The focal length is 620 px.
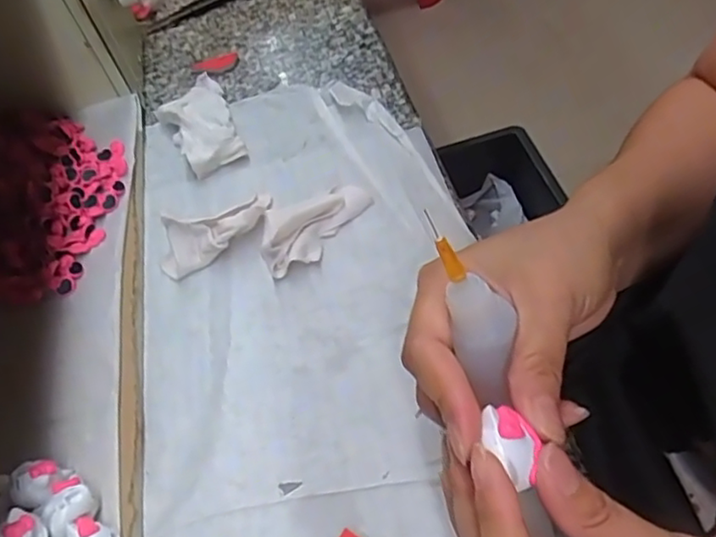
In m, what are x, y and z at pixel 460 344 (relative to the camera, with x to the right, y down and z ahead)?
(0.036, 0.027, 0.218)

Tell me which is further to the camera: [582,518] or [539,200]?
[539,200]

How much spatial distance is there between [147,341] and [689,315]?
277 mm

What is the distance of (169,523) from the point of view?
296 millimetres

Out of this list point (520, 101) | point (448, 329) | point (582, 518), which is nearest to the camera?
point (582, 518)

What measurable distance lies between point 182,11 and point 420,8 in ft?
5.838

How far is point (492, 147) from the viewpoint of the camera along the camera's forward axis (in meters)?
1.329

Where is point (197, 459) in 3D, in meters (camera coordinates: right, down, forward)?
(-0.081, 0.097, 0.311)

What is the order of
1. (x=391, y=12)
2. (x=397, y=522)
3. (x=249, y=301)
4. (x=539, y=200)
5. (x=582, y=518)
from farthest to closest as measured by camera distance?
1. (x=391, y=12)
2. (x=539, y=200)
3. (x=249, y=301)
4. (x=397, y=522)
5. (x=582, y=518)

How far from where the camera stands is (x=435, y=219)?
38.8 cm

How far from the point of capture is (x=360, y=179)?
1.334 ft

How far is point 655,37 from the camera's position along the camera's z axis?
5.644ft

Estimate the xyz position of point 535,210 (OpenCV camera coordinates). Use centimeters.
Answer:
(38.6, -12.7, 136.8)

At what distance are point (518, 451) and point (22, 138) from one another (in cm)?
38.2

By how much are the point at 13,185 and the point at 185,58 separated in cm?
20.2

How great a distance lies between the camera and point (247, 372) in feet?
1.098

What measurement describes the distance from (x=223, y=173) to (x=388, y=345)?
0.183 metres

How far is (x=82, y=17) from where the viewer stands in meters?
0.412

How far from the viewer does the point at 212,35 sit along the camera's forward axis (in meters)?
0.548

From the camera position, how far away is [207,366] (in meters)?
0.342

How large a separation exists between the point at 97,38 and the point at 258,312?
9.30 inches

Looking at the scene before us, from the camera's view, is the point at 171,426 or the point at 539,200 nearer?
the point at 171,426

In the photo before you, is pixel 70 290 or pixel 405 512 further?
pixel 70 290
